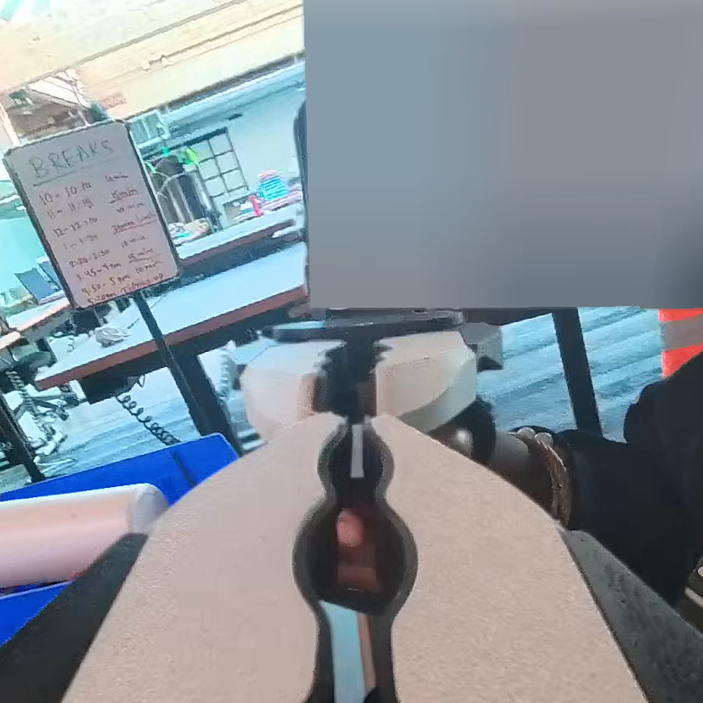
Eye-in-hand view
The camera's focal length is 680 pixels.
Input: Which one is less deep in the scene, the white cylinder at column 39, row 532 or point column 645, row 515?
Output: point column 645, row 515
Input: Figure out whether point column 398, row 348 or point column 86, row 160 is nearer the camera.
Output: point column 398, row 348
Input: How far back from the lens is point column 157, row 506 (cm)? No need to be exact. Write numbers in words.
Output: fifty-five centimetres
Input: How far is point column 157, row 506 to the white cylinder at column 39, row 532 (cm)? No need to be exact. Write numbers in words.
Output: nine centimetres
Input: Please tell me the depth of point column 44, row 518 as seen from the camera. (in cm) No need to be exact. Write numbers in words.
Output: fifty-three centimetres
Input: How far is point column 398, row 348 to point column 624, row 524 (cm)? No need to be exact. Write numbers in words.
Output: twenty-one centimetres
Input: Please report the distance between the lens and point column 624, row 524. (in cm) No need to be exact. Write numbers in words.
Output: thirty-three centimetres
